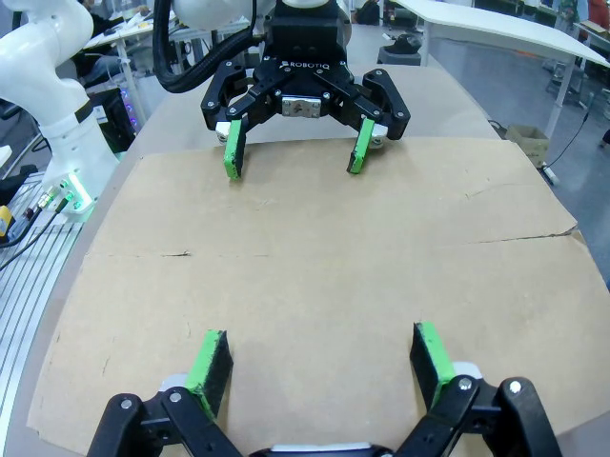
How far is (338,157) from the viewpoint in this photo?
32.6 centimetres

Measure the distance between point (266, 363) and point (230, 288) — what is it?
1.95 inches

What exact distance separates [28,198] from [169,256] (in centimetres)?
79.6

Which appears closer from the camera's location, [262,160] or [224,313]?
[224,313]

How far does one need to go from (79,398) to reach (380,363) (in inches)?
6.21

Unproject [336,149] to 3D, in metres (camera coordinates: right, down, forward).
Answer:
(0.037, -0.088, 0.335)

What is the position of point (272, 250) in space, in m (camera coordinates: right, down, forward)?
(-0.016, 0.007, 0.206)

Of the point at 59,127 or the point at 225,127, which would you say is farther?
the point at 59,127

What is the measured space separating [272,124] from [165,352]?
17.40 inches

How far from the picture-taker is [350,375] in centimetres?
15.1

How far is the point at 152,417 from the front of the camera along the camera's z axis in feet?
0.32

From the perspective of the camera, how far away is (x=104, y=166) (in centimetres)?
64.7

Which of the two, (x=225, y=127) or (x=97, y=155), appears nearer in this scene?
(x=225, y=127)

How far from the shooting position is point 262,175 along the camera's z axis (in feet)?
1.04

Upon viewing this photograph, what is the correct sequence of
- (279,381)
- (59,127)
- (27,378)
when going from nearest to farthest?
(279,381)
(27,378)
(59,127)

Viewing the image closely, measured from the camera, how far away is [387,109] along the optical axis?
0.31m

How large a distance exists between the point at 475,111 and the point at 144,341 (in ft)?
1.76

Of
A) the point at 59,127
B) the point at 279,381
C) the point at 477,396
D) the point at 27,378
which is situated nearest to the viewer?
the point at 477,396

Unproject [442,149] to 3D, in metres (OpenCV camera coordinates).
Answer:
(0.147, -0.093, 0.329)

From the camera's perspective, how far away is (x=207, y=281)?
19.2cm

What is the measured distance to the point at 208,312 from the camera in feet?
0.58

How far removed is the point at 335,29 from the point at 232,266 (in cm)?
22.9

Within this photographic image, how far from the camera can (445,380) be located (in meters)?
0.11
